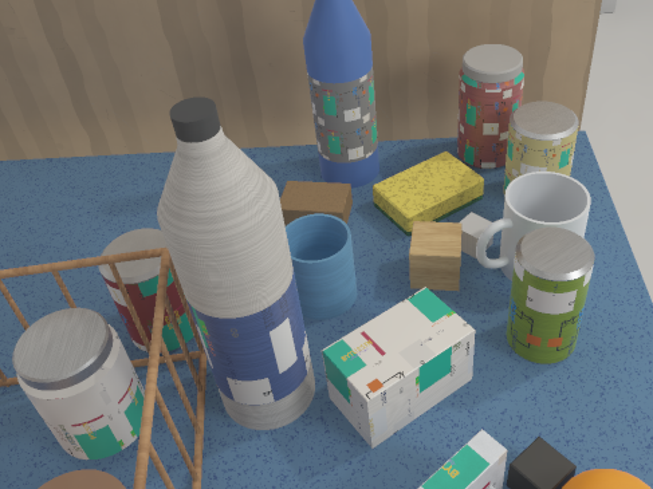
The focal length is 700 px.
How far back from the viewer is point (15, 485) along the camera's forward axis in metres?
0.624

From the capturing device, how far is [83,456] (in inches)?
24.55

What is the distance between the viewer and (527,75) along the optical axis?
0.927 m

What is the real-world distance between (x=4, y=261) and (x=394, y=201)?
465mm

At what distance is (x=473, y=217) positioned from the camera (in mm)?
767

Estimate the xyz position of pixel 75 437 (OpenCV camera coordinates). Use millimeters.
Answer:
(-211, 163, 602)

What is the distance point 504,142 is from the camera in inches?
33.24

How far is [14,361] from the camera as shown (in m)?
0.572

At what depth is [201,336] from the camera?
0.572 m

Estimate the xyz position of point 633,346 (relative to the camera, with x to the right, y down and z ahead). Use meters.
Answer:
(0.294, 0.097, 0.658)

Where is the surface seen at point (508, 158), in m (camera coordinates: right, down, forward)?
(0.208, -0.098, 0.787)

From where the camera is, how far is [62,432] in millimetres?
600

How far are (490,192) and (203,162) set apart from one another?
472 mm

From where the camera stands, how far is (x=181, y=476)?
0.612 meters
